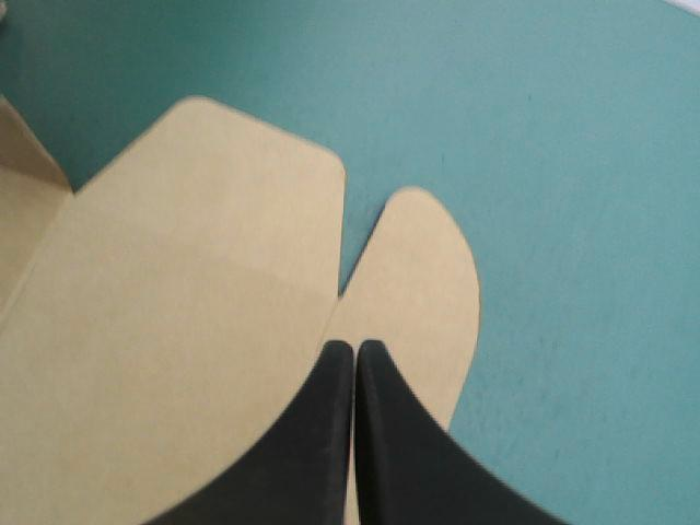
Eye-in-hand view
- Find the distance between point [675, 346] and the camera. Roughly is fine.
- 40 cm.
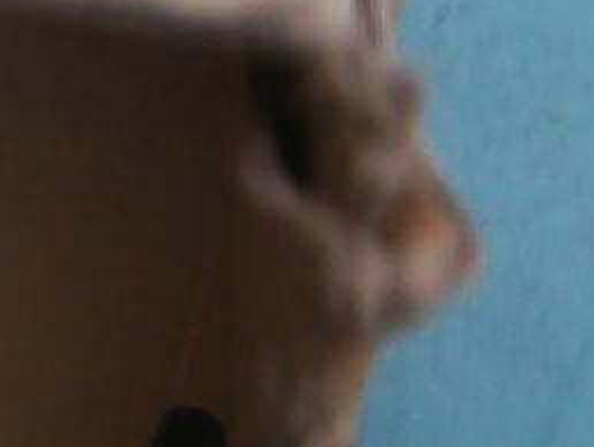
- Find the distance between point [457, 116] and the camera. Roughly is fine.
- 25 cm.
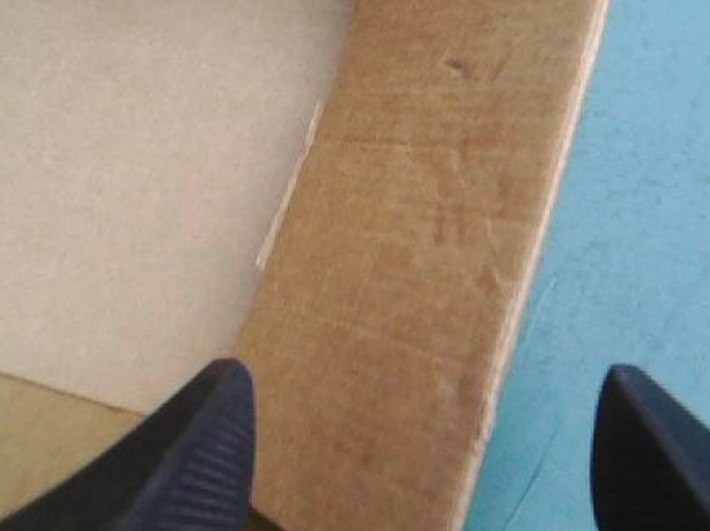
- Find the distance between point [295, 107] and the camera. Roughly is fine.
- 29 cm.
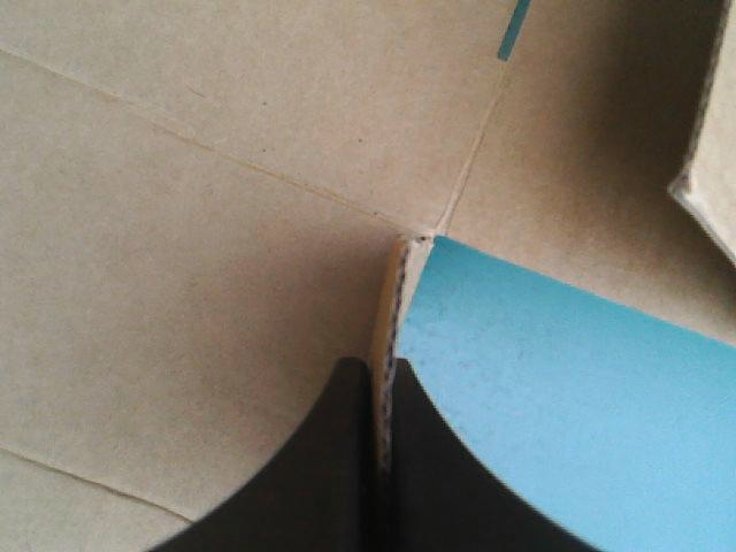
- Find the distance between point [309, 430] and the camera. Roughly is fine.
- 9 cm.
